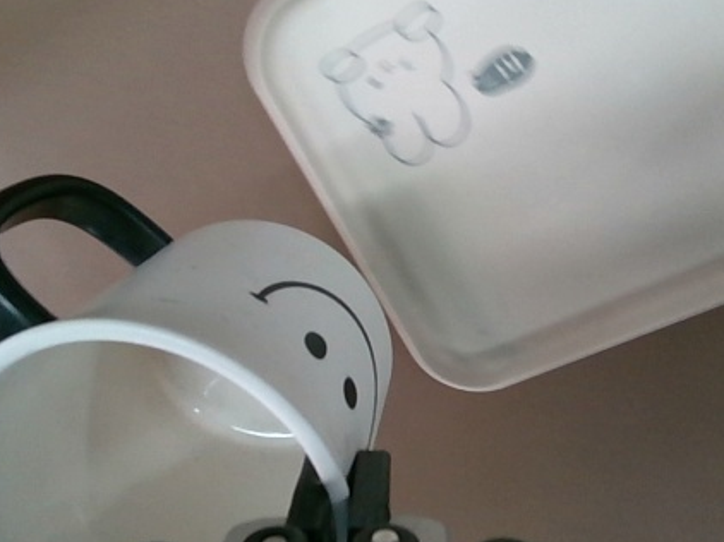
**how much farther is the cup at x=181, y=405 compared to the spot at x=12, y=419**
63mm

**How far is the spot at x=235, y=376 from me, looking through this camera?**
131mm

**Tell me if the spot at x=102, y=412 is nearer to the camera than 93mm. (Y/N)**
N

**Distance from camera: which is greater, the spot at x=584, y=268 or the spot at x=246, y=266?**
The spot at x=584, y=268

